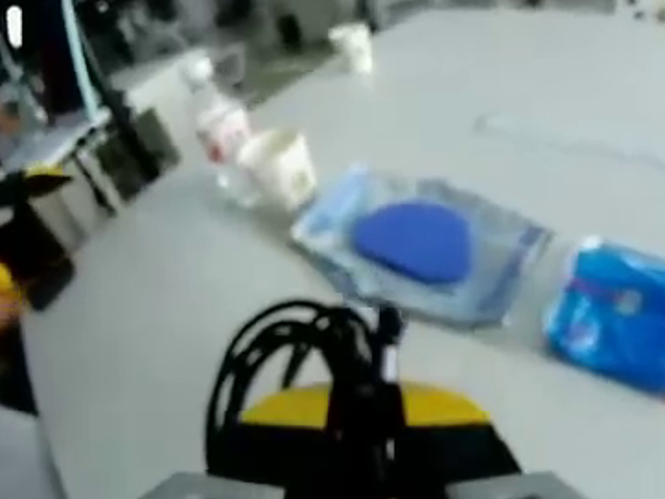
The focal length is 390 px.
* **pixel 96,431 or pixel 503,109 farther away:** pixel 503,109
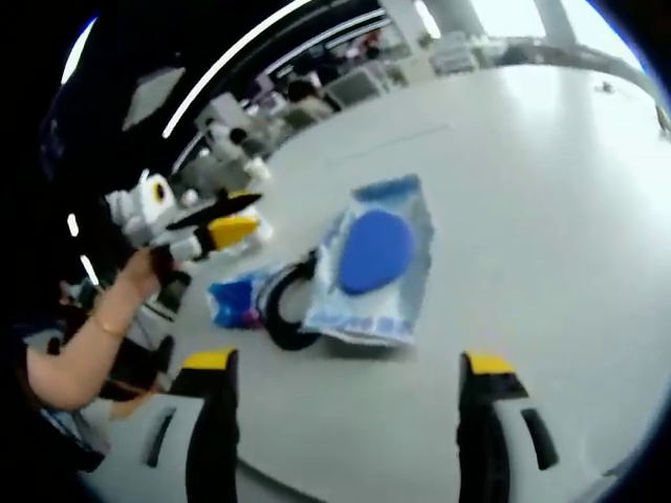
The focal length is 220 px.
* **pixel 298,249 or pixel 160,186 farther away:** pixel 298,249
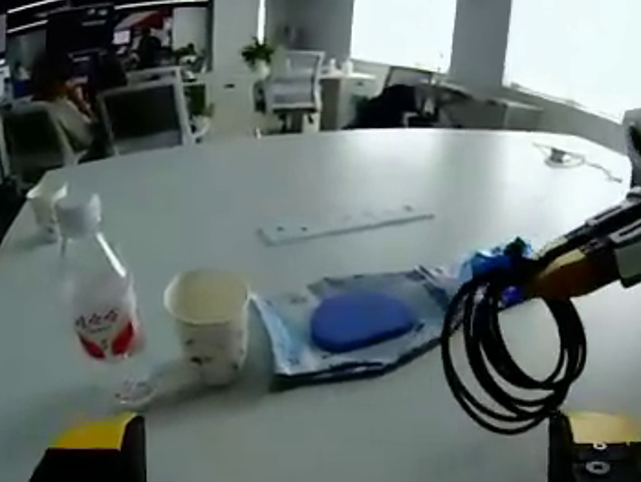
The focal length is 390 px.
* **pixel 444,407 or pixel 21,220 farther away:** pixel 21,220
